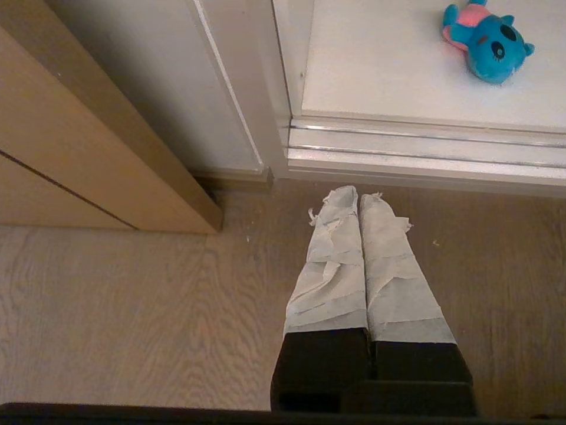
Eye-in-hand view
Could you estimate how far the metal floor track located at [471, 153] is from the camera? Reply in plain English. Estimated at 0.655 metres.
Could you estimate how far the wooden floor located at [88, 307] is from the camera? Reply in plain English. Estimated at 0.719 metres.
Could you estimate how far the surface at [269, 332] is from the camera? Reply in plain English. Estimated at 0.666 metres.
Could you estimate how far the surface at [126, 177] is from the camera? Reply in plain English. Estimated at 0.480 metres.
